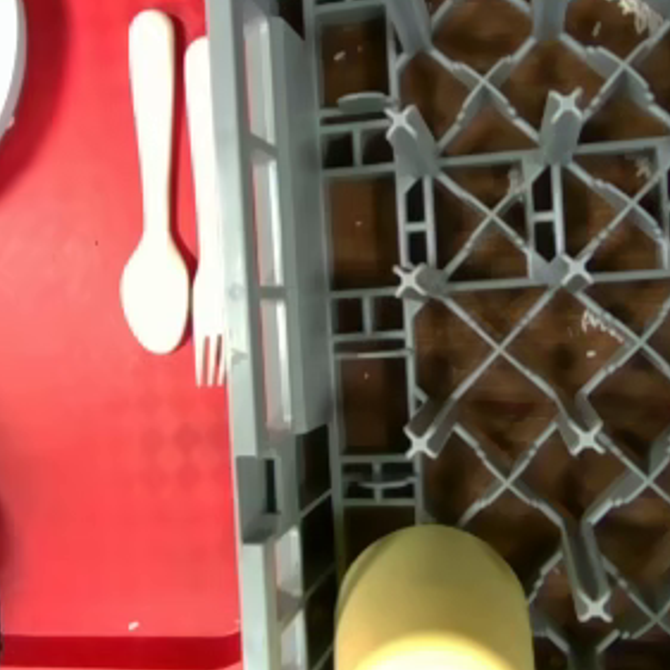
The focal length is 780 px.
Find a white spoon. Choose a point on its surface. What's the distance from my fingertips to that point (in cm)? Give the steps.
Where the fingertips would meet: at (348, 599), depth ≈ 9.5 cm
White spoon: at (153, 282), depth ≈ 36.0 cm
Forward = object depth - fingertip depth = 36.0 - 9.5 = 26.5 cm
Right of the fingertips ≈ -9.1 cm
Down from the fingertips ≈ -5.0 cm
Total distance = √(forward² + right² + down²) = √(26.5² + (-9.1)² + (-5.0)²) = 28.5 cm
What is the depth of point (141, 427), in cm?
36.9
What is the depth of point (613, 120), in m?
0.313
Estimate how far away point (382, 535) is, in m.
0.335
